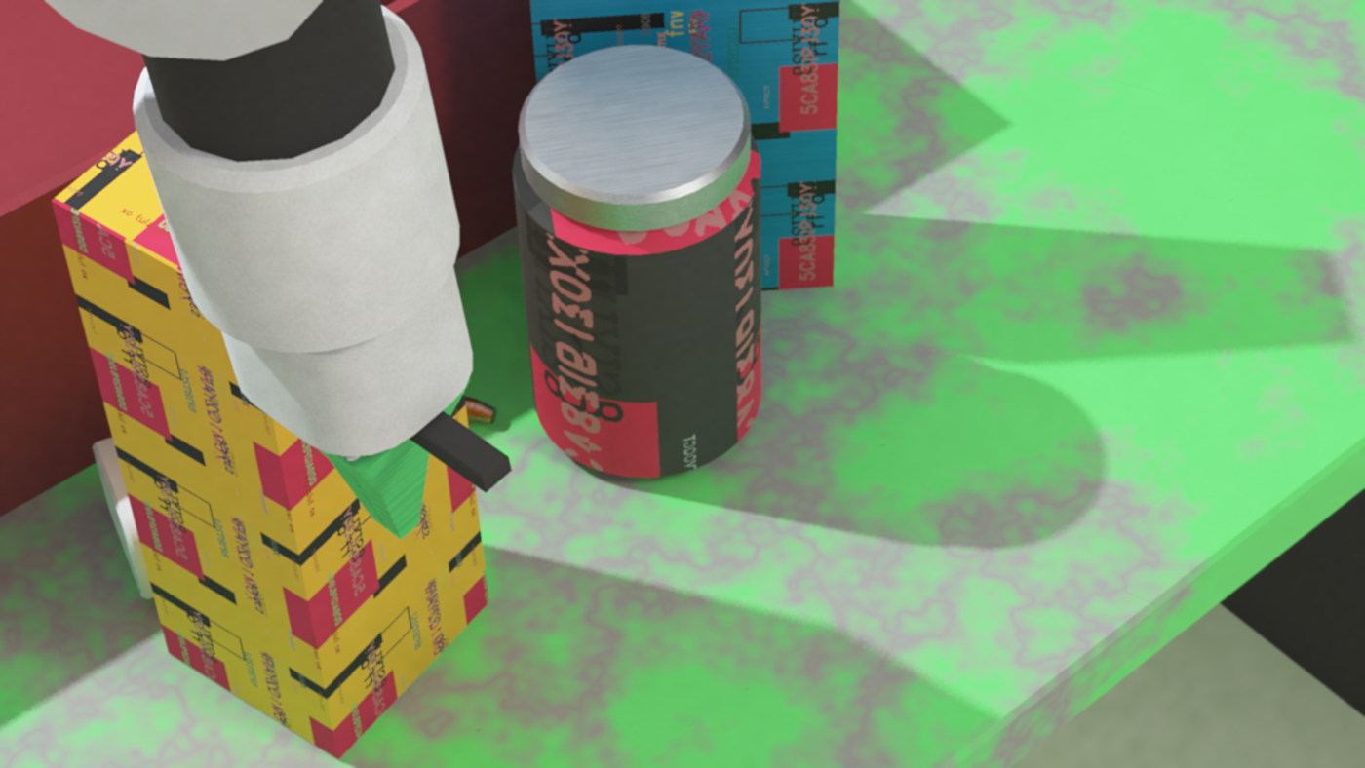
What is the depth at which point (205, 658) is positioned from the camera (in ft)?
2.922

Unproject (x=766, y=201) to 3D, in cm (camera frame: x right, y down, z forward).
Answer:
(2.8, -6.1, 97.1)

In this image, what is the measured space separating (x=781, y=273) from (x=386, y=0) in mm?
212

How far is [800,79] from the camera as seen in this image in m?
0.932

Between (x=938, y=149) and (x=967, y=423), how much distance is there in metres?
0.131

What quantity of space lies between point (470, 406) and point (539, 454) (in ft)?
0.092

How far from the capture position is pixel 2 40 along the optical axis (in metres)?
1.097

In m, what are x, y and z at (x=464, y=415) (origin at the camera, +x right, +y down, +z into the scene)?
(-0.063, 0.009, 0.848)

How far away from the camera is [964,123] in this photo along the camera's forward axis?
41.66 inches

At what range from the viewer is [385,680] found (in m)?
0.880

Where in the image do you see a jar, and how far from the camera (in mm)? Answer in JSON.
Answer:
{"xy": [641, 259], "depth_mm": 867}

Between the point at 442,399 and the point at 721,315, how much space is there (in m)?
0.249

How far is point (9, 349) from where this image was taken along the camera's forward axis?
35.52 inches

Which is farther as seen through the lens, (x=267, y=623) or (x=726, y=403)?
(x=726, y=403)

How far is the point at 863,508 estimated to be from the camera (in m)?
0.939

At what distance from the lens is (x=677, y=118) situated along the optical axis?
2.871 ft

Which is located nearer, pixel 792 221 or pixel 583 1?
pixel 583 1

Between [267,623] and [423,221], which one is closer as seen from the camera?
[423,221]
